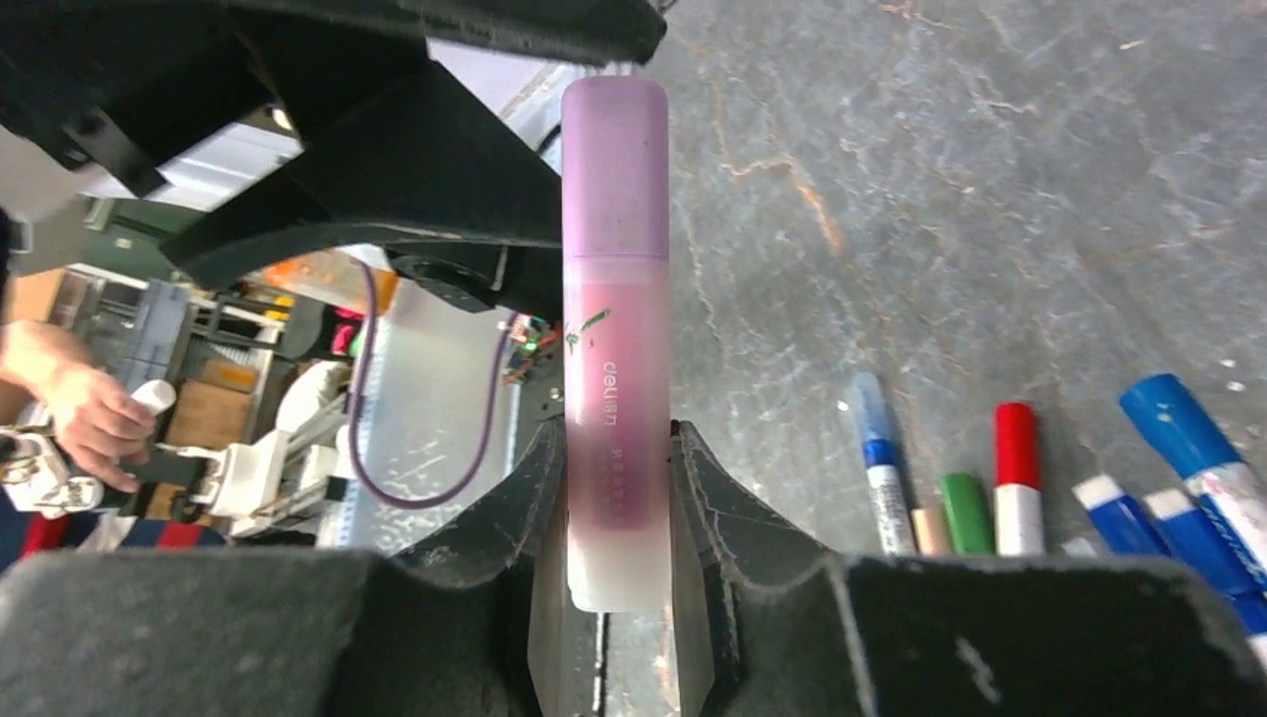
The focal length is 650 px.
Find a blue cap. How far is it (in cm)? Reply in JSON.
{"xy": [1172, 421], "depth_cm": 18.8}
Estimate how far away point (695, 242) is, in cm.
40.8
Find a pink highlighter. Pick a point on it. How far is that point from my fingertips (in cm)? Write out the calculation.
Where the fingertips would meet: at (623, 433), depth: about 15.0 cm
Pink highlighter: at (617, 335), depth: about 13.9 cm
Ahead = object depth - fingertip depth = 13.9 - 15.0 = -1.1 cm
Right of the fingertips: about -0.1 cm
Down from the fingertips: about -2.2 cm
Distance = sqrt(ahead^2 + right^2 + down^2) = sqrt((-1.1)^2 + (-0.1)^2 + (-2.2)^2) = 2.5 cm
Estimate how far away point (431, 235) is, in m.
0.193
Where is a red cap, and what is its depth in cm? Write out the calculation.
Pixel: (1013, 414)
Edges: (1017, 402), (1017, 483)
Apparent size = 483 - 402 = 81 px
True size: about 2.9 cm
Distance from the camera = focal length * true size / apparent size = 650 * 2.9 / 81 = 23.3 cm
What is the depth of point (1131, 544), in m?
0.190
